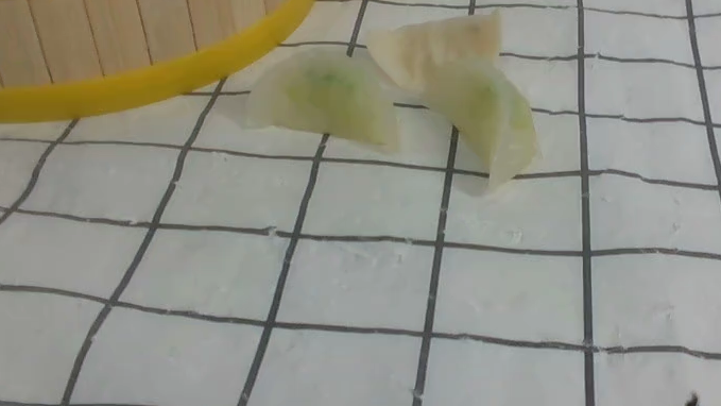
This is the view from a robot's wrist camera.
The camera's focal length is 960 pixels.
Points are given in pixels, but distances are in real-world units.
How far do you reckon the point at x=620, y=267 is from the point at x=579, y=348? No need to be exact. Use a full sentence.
A string stretched from the point at x=620, y=267 to the point at x=579, y=348 would measure 4 centimetres.
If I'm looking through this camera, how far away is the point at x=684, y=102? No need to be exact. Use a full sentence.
Looking through the camera, the point at x=684, y=102 is about 36 centimetres away.
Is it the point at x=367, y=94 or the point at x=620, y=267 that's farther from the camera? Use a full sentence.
Comparing how far the point at x=367, y=94 and the point at x=620, y=267 are from the camera, the farther is the point at x=367, y=94.
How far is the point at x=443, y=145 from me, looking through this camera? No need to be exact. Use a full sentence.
From where the picture was taken, the point at x=443, y=145 is about 35 centimetres away.
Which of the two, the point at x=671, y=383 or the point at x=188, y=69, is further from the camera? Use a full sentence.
From the camera's viewpoint, the farther of the point at x=671, y=383 and the point at x=188, y=69 is the point at x=188, y=69.
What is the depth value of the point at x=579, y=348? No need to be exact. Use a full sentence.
The point at x=579, y=348 sits 27 centimetres from the camera.
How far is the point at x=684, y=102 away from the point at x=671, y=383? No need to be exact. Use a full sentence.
In the real scene, the point at x=684, y=102 and the point at x=671, y=383 are separated by 14 centimetres, point to point.
